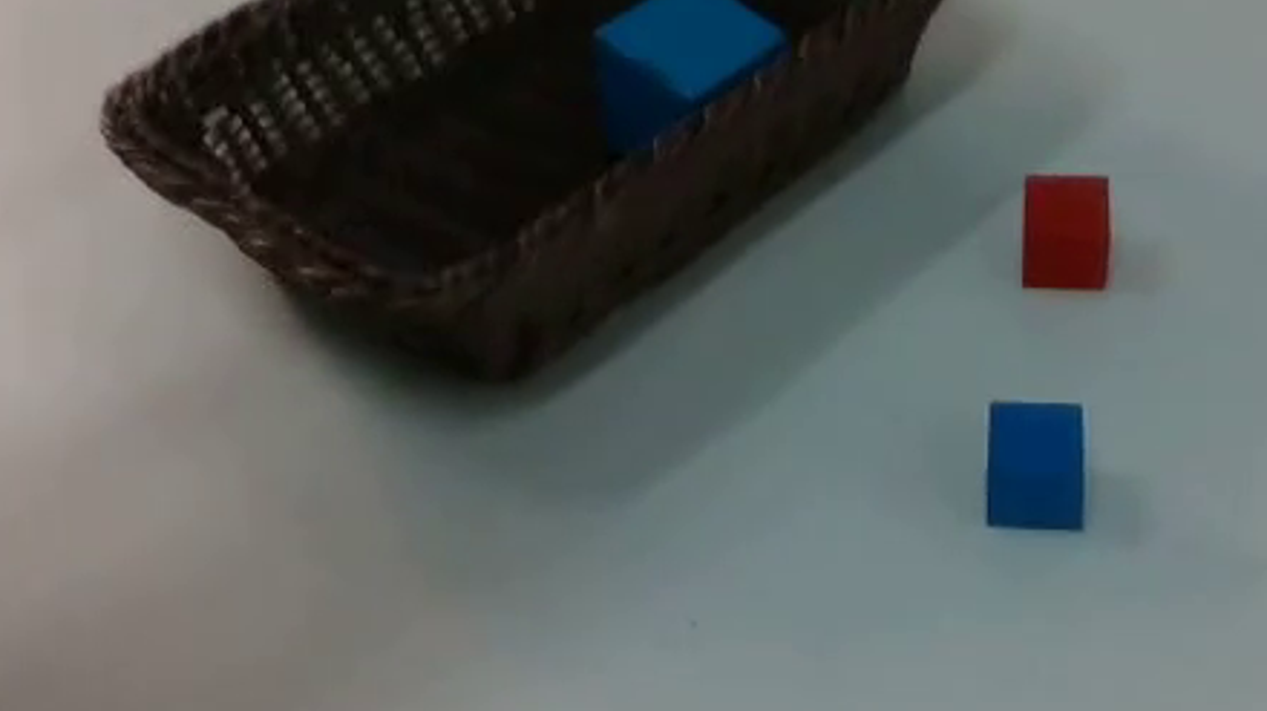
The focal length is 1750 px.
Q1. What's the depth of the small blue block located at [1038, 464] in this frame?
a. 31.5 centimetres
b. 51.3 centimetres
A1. b

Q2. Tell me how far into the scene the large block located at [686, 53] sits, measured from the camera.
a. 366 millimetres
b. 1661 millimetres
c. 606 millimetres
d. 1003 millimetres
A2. c

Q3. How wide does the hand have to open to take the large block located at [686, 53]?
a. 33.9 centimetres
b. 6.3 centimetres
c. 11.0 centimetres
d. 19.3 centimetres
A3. b

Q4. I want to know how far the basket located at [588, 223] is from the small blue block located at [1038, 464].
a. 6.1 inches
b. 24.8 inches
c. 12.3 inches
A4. a

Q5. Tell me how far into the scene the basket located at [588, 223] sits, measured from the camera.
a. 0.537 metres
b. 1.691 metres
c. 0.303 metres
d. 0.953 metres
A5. a

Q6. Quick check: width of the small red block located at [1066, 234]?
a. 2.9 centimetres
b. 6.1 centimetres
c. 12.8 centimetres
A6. a

